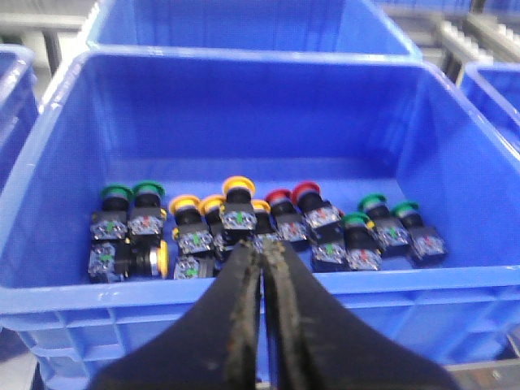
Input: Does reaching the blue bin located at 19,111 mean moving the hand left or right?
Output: Going by the photo, left.
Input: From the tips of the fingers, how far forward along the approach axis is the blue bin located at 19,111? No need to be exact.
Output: About 30 centimeters, forward only.
